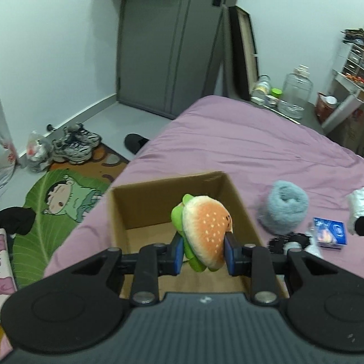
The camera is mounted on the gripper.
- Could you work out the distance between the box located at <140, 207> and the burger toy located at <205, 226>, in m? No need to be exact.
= 0.16
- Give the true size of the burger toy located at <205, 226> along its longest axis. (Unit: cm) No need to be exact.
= 5
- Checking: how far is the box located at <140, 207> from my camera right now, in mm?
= 275
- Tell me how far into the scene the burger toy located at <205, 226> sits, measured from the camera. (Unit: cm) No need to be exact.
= 14
